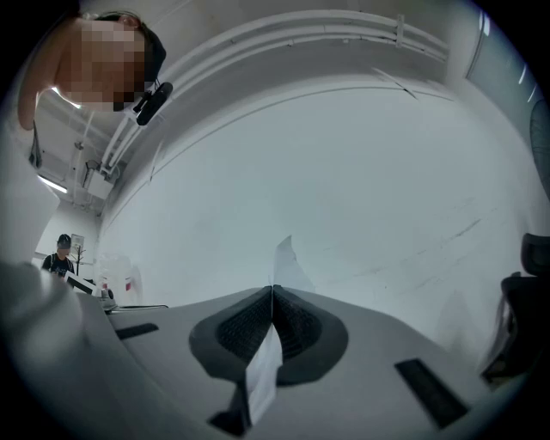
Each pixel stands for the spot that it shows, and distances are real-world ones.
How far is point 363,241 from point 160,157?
75.48 inches

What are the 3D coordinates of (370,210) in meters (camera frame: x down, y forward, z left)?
(-0.039, 0.388, -0.338)

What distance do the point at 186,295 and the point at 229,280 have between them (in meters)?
0.283

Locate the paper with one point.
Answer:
(289, 262)

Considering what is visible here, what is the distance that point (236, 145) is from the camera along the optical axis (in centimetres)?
68.3

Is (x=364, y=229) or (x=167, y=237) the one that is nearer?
(x=364, y=229)

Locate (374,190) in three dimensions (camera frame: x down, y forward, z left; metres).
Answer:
(-0.114, 0.400, -0.370)

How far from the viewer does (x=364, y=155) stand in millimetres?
444

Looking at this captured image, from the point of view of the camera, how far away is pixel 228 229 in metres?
0.535

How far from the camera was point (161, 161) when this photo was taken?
3.351ft

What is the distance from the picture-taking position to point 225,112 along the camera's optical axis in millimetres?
941

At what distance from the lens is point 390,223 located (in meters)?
0.353

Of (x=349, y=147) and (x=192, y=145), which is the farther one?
(x=192, y=145)

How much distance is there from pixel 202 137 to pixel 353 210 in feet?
3.768

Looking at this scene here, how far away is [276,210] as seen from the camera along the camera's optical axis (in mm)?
493

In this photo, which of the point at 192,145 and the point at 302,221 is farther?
the point at 192,145

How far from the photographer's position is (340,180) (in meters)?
0.450

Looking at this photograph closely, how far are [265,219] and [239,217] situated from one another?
0.122 m
